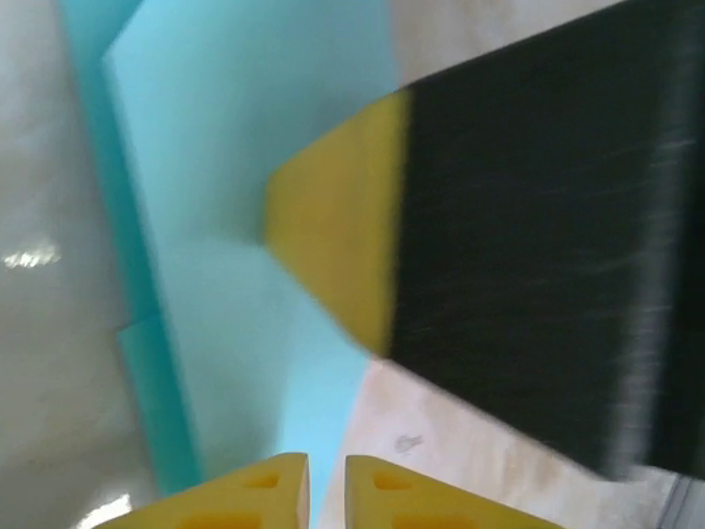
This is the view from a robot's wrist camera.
distance camera the spot at (191, 149)
Measure in cm.
10.6 centimeters
Guess how far the spot at (275, 181) is from the lens. Measure in cm.
11.6 centimeters
Estimate the distance from the camera to the spot at (55, 36). Measure in cm.
8.6 centimeters
For the spot at (126, 257) and the spot at (310, 97), whose distance to the camera is larger?
the spot at (310, 97)
What is the depth value of the spot at (215, 105)? Measure in cm.
11.0 centimeters
Checking: how far is the spot at (19, 487) from my camera right now? Measure in cm.
8.1 centimeters
